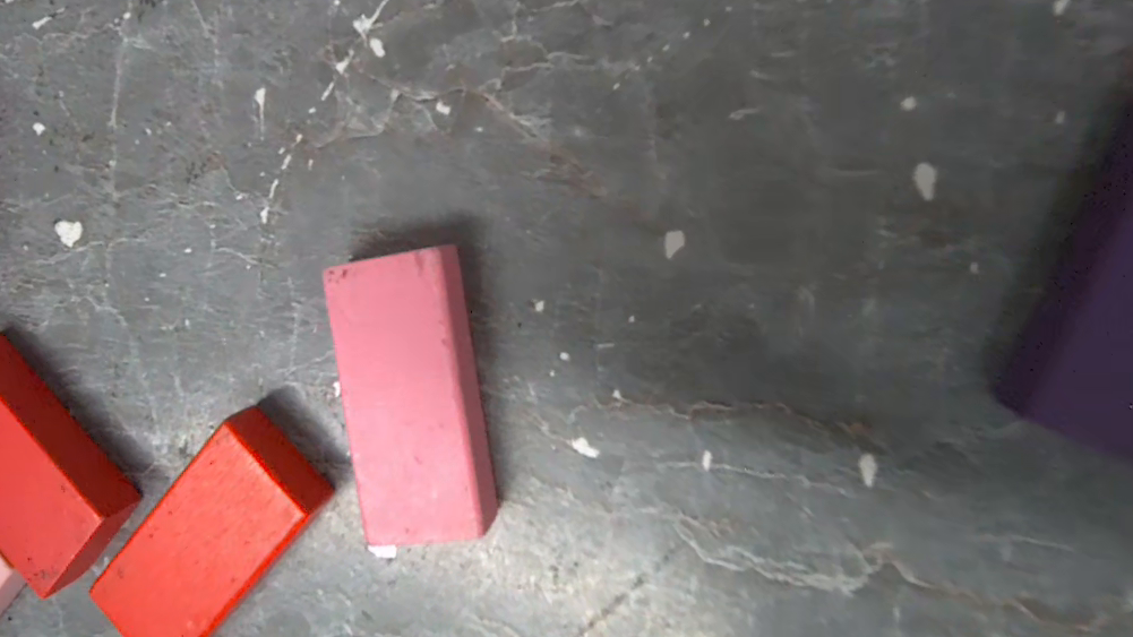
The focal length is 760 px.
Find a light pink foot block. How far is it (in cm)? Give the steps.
Pixel: (408, 370)
Endpoints: (345, 410), (478, 389)
Apparent span = sqrt((478 - 345)**2 + (410 - 389)**2) = 135 px
True span ~ 3.0 cm
Depth = focal length * true span / apparent span = 760 * 3.0 / 135 = 16.9 cm
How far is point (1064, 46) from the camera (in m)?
0.146
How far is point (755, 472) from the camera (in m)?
0.164
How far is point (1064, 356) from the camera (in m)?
0.136
